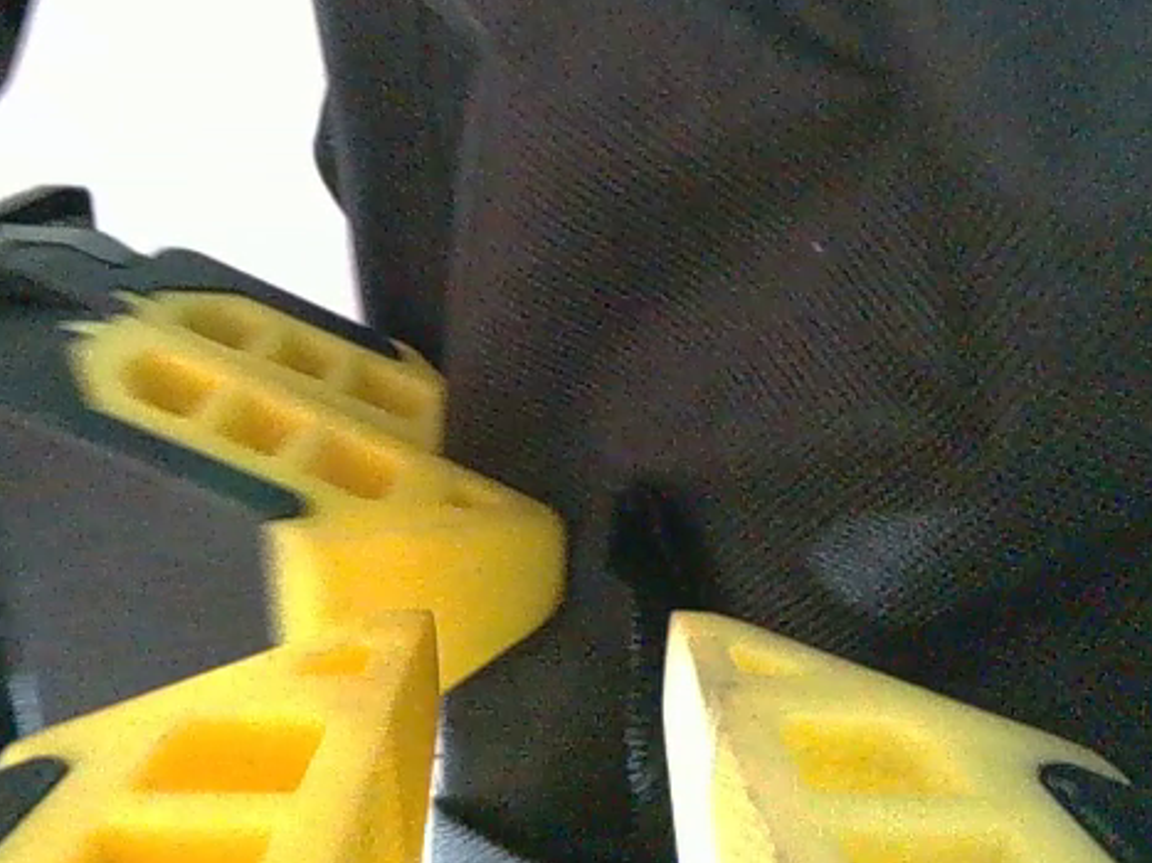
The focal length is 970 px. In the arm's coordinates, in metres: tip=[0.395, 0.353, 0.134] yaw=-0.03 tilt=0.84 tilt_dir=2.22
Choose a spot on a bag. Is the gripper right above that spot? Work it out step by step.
Bag: at (864, 163)
Going straight down, the gripper lands at: (653, 627)
Gap right in the image ~ 0.028 m
Gap up in the image ~ 0.049 m
Image right, in the arm's axes = (cos(yaw), sin(yaw)) = (cos(-0.03), sin(-0.03)) = (1.000, -0.030)
Image up, in the arm's axes = (-sin(yaw), cos(yaw)) = (0.030, 1.000)
Move = gap right * image right + gap up * image up = 0.028 * (1.000, -0.030) + 0.049 * (0.030, 1.000) = (0.029, 0.048) m
Goal = tip + move = (0.395, 0.353) + (0.029, 0.048) = (0.424, 0.401) m
Distance to move = sqrt(0.029**2 + 0.048**2) = 0.056 m
Lined up (within 0.02 m)? 0.056 >= 0.02, so no
